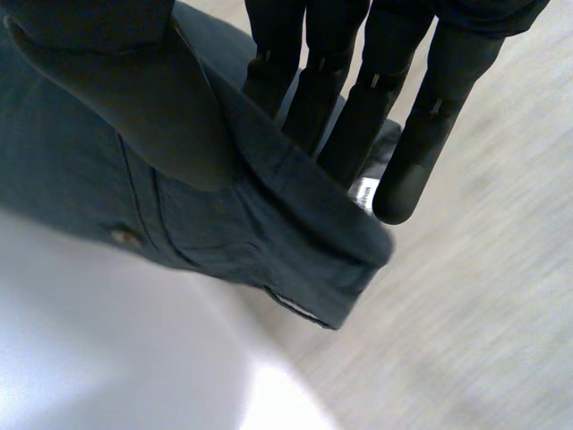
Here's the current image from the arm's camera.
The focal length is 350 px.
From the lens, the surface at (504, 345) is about 46.2 centimetres away.
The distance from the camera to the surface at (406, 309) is 50.6 centimetres.
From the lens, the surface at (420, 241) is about 50.9 centimetres away.
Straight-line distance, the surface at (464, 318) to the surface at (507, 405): 11.7 centimetres.
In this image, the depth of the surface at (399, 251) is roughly 51.7 centimetres.
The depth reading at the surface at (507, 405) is 45.4 centimetres.
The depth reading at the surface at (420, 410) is 48.4 centimetres.
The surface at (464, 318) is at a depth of 48.1 centimetres.
